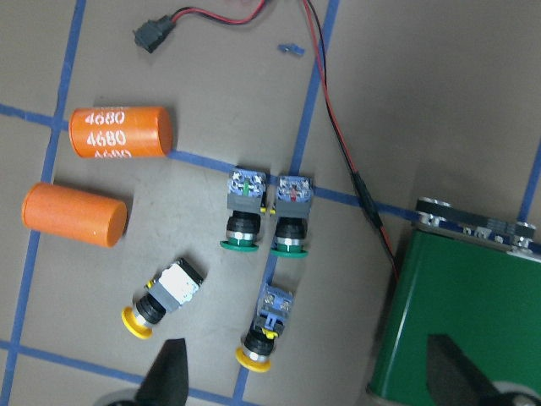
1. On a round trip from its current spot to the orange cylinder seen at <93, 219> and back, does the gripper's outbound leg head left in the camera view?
Yes
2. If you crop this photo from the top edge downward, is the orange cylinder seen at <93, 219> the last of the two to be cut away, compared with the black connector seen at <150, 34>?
Yes
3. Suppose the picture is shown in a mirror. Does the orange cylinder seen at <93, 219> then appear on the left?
No
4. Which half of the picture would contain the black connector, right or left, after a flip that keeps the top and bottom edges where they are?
Right
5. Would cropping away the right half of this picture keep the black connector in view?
Yes
